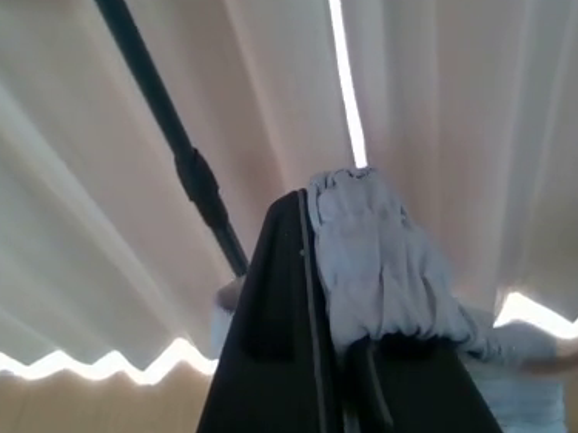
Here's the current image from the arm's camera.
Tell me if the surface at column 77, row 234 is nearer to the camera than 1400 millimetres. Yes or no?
yes
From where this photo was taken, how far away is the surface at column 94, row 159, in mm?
In this image, the depth of the surface at column 94, row 159 is roughly 701 millimetres.
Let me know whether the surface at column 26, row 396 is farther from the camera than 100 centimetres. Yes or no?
yes
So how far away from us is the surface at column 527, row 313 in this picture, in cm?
The z-distance from the camera to the surface at column 527, row 313 is 107.9 centimetres.
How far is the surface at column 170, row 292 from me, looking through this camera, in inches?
The camera is separated from the surface at column 170, row 292 by 39.1 inches.
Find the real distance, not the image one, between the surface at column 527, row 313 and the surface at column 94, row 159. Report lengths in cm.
Going straight from the surface at column 527, row 313 to the surface at column 94, row 159 covers 92.1 centimetres.
